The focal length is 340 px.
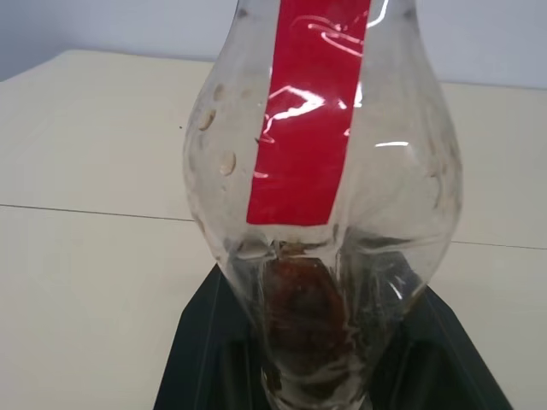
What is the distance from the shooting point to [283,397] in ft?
0.227

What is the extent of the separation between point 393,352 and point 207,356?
0.037 metres

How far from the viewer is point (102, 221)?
21.7 cm

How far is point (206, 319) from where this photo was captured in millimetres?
65

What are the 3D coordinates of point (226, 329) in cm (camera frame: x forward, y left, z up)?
(6.4, 0.9, -2.3)

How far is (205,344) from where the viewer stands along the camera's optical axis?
6.1cm

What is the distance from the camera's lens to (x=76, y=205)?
228mm

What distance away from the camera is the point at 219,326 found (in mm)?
64

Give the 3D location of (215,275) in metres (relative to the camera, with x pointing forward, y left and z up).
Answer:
(0.074, 0.013, -0.015)

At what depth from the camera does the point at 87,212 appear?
0.225 meters

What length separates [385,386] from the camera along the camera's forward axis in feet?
0.223

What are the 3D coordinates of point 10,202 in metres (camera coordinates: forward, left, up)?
(0.226, 0.179, 0.002)

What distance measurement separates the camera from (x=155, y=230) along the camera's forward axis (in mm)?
211
